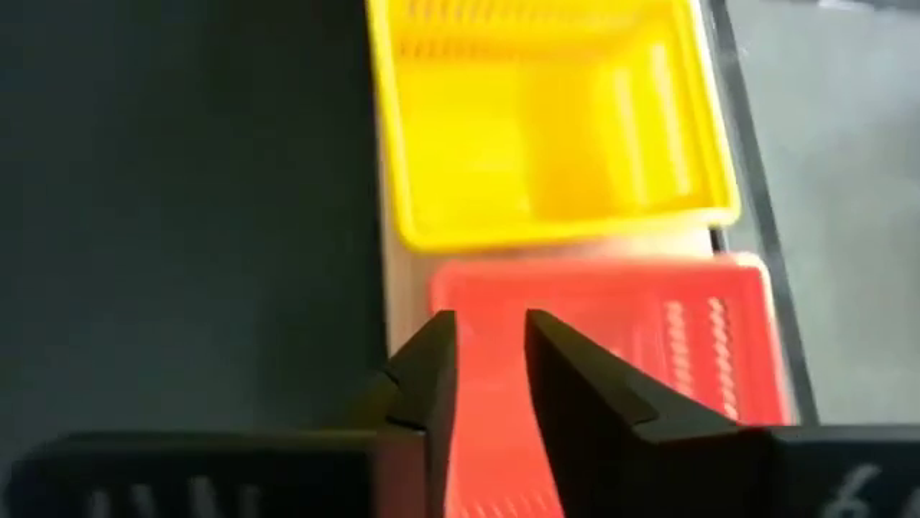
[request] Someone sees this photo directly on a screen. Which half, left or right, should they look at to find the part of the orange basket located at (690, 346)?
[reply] right
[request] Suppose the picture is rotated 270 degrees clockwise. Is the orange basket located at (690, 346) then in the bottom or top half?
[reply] top
